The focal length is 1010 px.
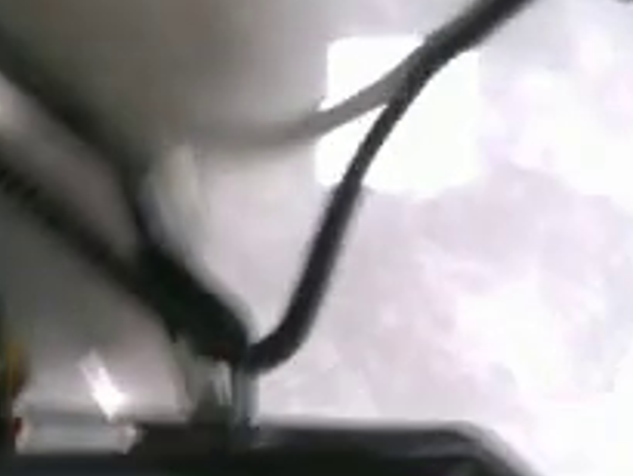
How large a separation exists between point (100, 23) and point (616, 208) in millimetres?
431

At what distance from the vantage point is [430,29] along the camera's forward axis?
78.0cm

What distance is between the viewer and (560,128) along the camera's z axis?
800mm

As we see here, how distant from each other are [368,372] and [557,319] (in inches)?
6.34

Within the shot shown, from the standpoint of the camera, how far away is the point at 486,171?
80.7cm

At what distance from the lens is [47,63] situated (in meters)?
0.765

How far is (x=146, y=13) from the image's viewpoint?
760 millimetres

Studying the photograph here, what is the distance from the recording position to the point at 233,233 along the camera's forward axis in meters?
0.829

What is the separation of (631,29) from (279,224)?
31.0 centimetres

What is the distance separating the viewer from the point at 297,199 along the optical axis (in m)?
0.823

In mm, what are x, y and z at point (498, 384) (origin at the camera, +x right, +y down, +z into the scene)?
(152, 124, 858)

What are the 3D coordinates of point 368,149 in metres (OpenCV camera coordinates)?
(0.040, -0.069, 0.795)

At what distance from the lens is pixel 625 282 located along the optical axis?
83.6cm

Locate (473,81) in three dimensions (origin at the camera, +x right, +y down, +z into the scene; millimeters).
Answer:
(120, -120, 786)

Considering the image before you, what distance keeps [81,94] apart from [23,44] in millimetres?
57

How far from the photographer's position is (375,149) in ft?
2.607
